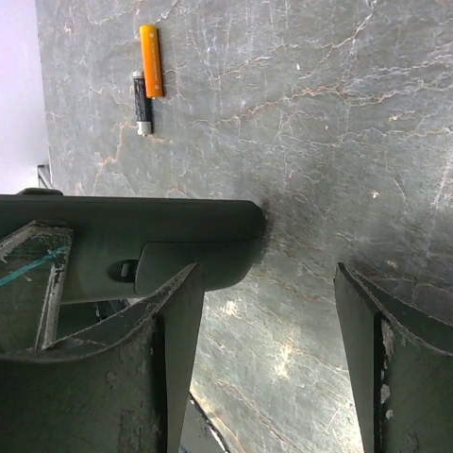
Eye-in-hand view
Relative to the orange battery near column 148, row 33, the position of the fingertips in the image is lower.
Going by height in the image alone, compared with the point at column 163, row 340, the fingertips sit higher.
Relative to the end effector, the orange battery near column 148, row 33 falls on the left.
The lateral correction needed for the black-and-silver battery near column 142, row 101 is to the left.
